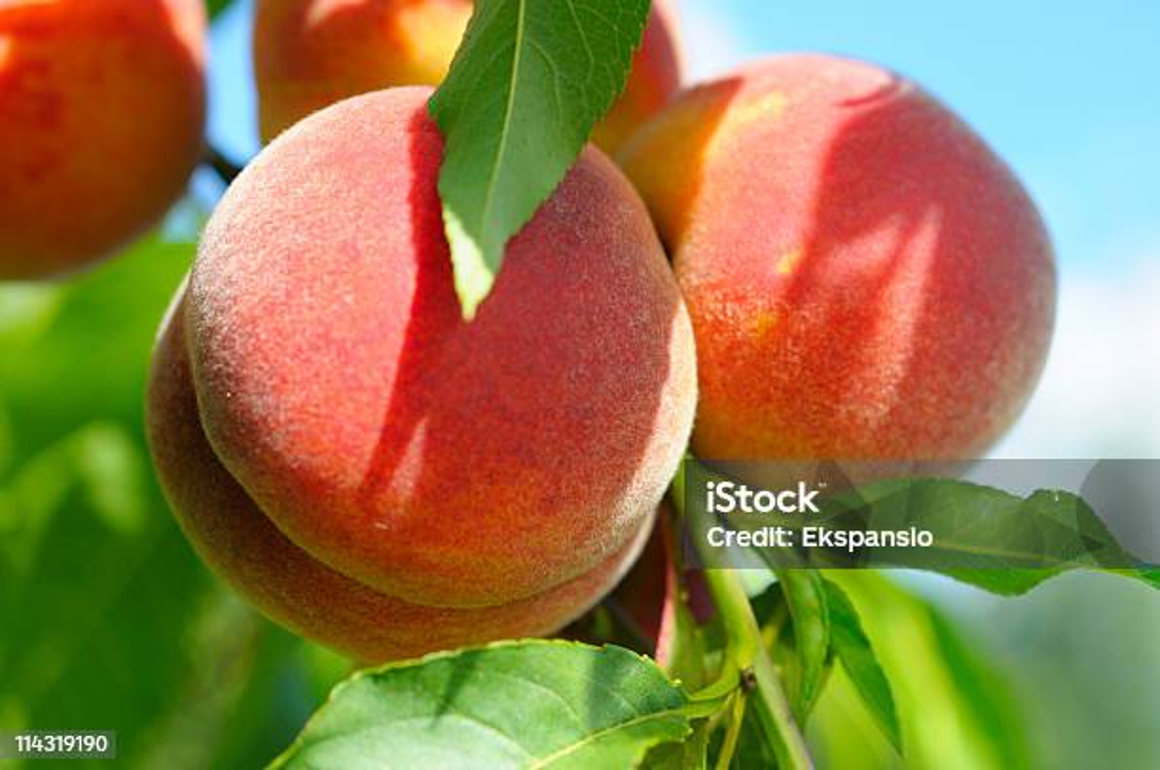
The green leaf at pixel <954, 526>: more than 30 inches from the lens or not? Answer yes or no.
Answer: no
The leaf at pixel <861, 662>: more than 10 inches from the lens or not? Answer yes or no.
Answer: yes
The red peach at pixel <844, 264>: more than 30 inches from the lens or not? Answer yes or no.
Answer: no
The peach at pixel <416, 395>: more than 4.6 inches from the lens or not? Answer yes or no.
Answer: yes
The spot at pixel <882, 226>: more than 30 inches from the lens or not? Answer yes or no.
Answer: no
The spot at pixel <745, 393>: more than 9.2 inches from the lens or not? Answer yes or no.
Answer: yes
